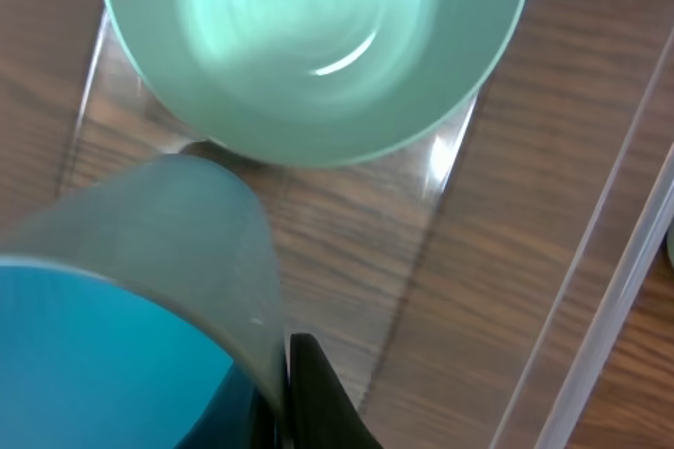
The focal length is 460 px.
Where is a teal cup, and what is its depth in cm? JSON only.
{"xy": [86, 337], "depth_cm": 13.2}
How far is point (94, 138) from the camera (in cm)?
20.0
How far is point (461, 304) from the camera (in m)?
0.210
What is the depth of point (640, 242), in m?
0.203
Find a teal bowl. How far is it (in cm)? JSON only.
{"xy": [310, 44], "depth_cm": 17.1}
